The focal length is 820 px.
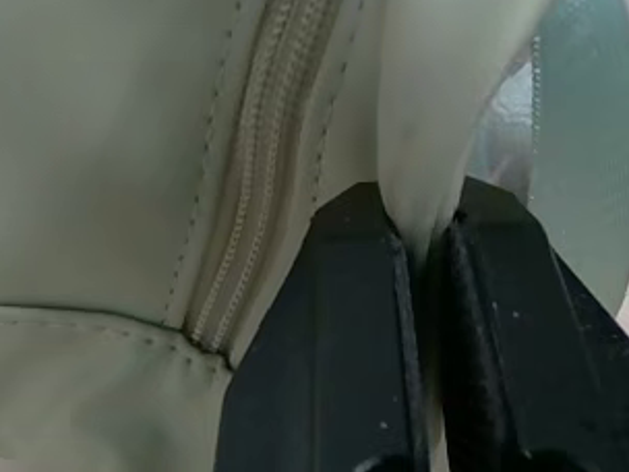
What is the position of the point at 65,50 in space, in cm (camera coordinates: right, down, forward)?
(-3.2, -2.4, 10.5)

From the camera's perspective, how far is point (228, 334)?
4.78 inches

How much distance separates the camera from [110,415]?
13.4 centimetres

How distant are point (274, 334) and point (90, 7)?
5.6cm

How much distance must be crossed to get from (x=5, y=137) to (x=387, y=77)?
5.6cm

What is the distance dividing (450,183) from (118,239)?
5.5 cm

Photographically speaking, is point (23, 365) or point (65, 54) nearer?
point (65, 54)

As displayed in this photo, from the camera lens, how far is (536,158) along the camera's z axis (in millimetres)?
110

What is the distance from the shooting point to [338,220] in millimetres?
85

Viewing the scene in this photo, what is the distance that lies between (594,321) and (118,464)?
0.095 metres

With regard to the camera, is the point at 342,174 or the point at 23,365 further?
the point at 23,365

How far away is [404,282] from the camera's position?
73 millimetres

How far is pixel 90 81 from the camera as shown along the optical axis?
10.6 cm

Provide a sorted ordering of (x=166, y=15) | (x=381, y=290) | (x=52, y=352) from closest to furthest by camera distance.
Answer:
(x=381, y=290) < (x=166, y=15) < (x=52, y=352)

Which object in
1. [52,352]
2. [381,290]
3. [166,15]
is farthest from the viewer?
[52,352]

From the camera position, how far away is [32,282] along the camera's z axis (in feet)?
0.404

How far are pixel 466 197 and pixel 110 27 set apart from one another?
5.1cm

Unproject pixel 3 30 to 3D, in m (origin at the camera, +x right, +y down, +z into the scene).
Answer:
(-0.040, -0.027, 0.105)

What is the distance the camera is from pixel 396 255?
0.249 feet

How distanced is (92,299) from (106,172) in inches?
0.87

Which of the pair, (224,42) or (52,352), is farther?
(52,352)

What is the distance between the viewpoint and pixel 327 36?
97 millimetres

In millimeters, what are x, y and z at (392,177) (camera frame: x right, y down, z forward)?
(8, -6, 86)
